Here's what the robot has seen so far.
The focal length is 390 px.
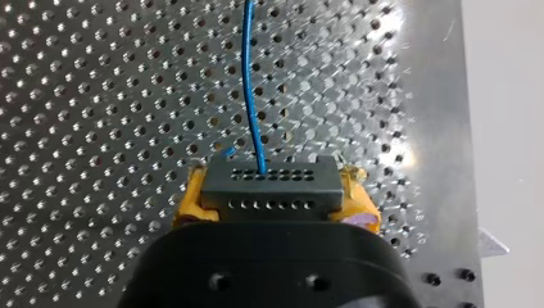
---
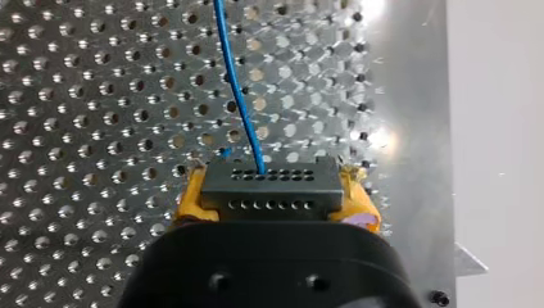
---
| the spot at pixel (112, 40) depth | 27 centimetres. |
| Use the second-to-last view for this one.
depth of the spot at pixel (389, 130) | 33 centimetres. |
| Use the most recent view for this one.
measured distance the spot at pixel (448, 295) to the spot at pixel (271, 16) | 25 centimetres. |
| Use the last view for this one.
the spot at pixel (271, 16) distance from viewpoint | 27 centimetres. |
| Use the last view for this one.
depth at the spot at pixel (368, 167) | 29 centimetres. |
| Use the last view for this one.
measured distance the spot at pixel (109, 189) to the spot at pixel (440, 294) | 26 centimetres. |
